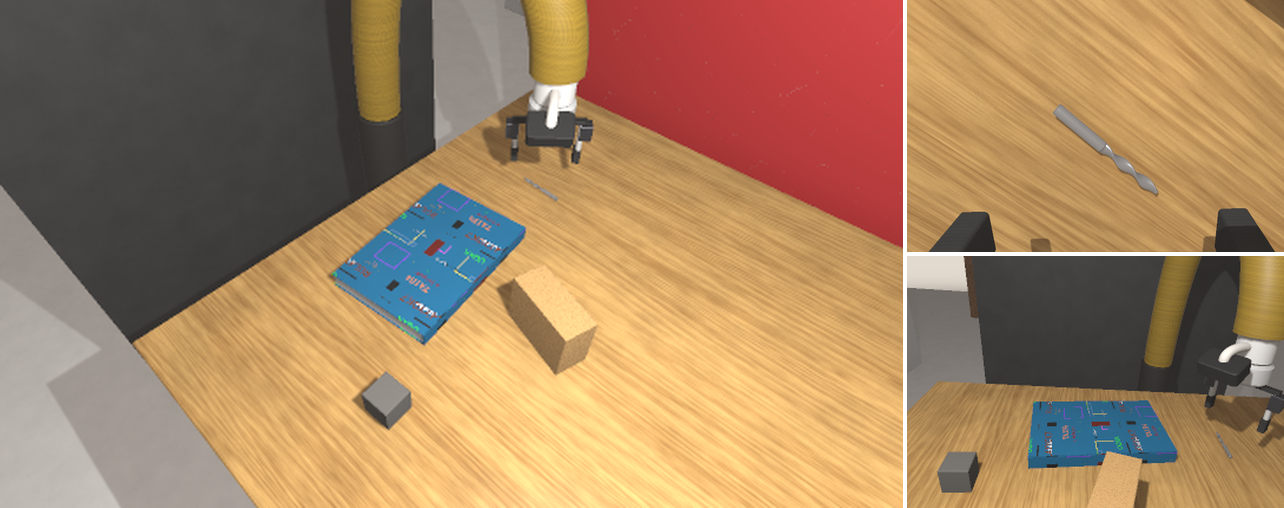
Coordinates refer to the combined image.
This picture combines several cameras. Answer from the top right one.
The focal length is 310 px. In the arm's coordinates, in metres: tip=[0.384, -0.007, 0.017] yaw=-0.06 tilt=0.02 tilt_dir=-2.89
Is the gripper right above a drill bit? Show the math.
Drill bit: at (1102, 145)
Where the gripper would land: (1111, 165)
Gap right in the picture ≈ -0.004 m
Gap up in the picture ≈ 0.014 m
Picture right, in the arm's axes = (cos(yaw), sin(yaw)) = (cos(-0.06), sin(-0.06)) = (0.998, -0.060)
Picture up, in the arm's axes = (-sin(yaw), cos(yaw)) = (0.060, 0.998)
Move = gap right * picture right + gap up * picture up = -0.004 * (0.998, -0.060) + 0.014 * (0.060, 0.998) = (-0.003, 0.014) m
Target = tip + move = (0.384, -0.007) + (-0.003, 0.014) = (0.381, 0.007) m
Length of the move = sqrt((-0.003)^2 + 0.014^2) = 0.014 m
Lined up (within 0.02 m)? 0.014 < 0.02, so yes
